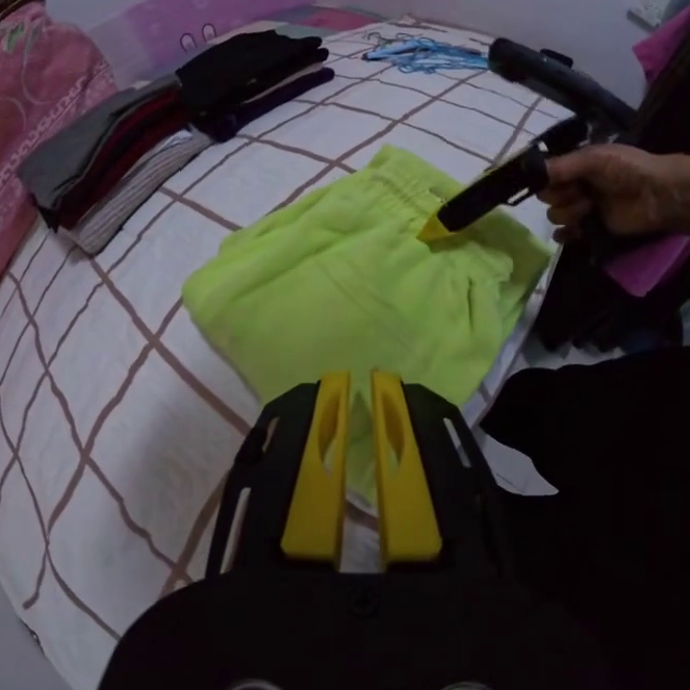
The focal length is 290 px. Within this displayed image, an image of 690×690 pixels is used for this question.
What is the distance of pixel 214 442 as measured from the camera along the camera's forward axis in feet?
0.94

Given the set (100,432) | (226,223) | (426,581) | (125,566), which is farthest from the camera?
(226,223)

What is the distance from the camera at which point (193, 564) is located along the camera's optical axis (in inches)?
9.31

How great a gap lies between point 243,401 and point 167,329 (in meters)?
0.15

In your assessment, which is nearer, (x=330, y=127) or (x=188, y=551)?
(x=188, y=551)

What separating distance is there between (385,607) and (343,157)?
547mm

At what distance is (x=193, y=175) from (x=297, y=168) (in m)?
0.21

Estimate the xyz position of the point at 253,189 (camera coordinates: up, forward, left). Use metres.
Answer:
(0.254, 0.430, 0.148)

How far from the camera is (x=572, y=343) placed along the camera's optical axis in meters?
1.06

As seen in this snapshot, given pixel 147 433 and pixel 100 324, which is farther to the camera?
pixel 100 324

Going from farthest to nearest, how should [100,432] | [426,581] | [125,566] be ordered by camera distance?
[100,432], [125,566], [426,581]

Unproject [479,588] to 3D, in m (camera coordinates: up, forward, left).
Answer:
(-0.049, 0.042, -0.027)

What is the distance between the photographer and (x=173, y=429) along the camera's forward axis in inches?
11.61

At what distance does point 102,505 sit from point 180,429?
172 millimetres

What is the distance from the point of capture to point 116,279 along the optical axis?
0.40 metres

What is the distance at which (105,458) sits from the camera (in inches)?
11.25

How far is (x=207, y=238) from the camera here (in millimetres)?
398

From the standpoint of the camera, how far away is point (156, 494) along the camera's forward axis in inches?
10.50

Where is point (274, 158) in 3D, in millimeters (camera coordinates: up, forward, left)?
(335, 460, 126)

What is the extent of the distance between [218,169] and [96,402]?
0.45 meters

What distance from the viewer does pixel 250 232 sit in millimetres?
358

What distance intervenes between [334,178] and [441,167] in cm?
18.0

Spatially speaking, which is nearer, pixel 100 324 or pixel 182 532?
pixel 182 532
